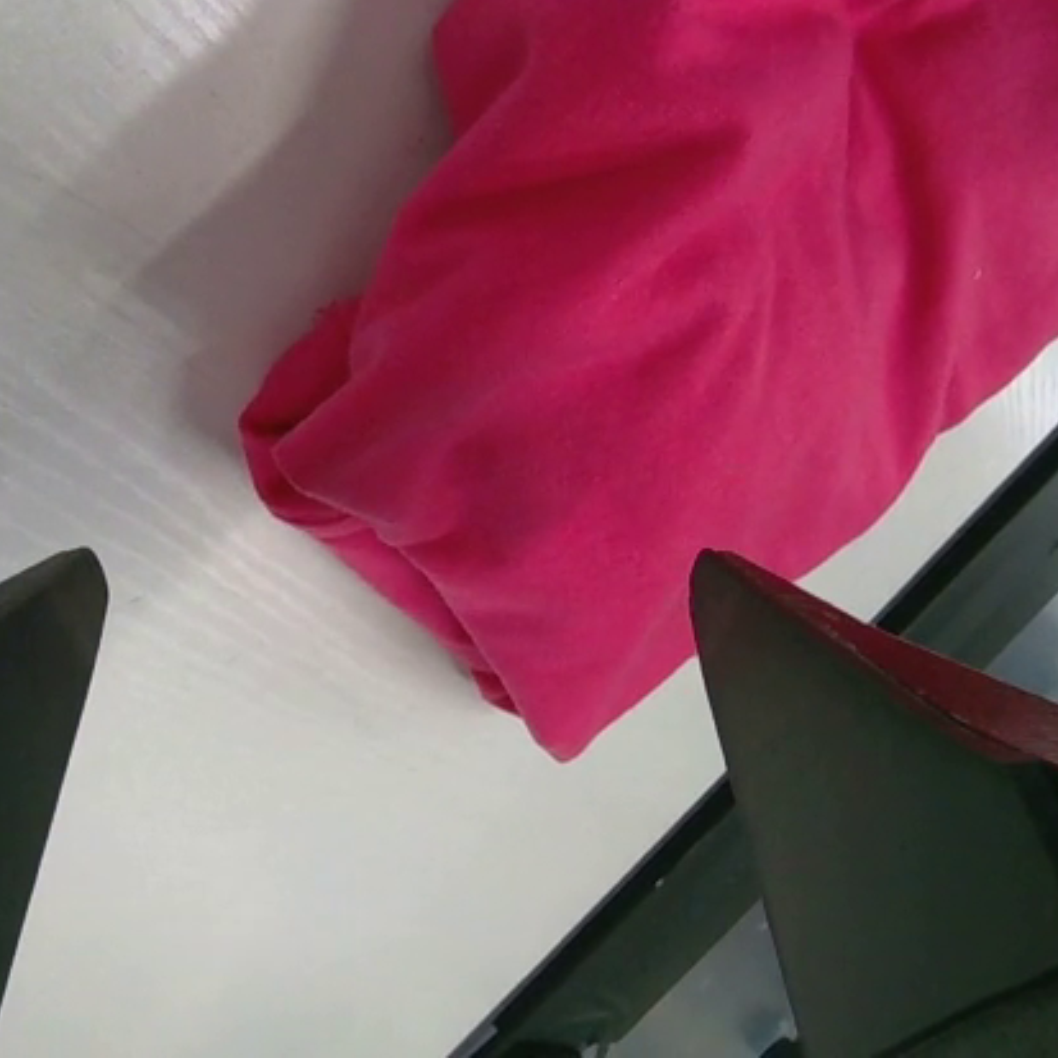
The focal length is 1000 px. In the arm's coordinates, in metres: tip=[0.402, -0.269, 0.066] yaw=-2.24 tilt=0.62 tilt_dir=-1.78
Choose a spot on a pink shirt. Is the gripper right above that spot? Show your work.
Pink shirt: pixel (731, 265)
Spot straight below the gripper: (238, 432)
Gap right in the picture ≈ 0.055 m
Gap up in the picture ≈ 0.041 m
Picture right, in the arm's axes = (cos(yaw), sin(yaw)) = (cos(-2.24), sin(-2.24)) = (-0.620, -0.784)
Picture up, in the arm's axes = (-sin(yaw), cos(yaw)) = (0.784, -0.620)
Move = gap right * picture right + gap up * picture up = 0.055 * (-0.620, -0.784) + 0.041 * (0.784, -0.620) = (-0.002, -0.069) m
Target = tip + move = (0.402, -0.269) + (-0.002, -0.069) = (0.400, -0.338) m
Distance to move = sqrt((-0.002)^2 + (-0.069)^2) = 0.069 m
Lined up (within 0.02 m)? 0.069 >= 0.02, so no
